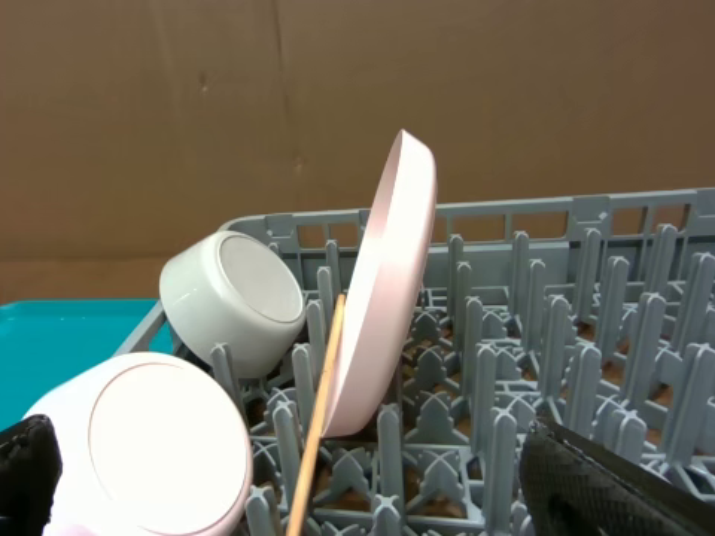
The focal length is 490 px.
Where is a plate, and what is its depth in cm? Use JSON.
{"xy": [389, 283], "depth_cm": 20.2}
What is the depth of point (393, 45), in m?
0.52
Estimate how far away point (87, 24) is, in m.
0.59
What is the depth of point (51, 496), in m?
0.09
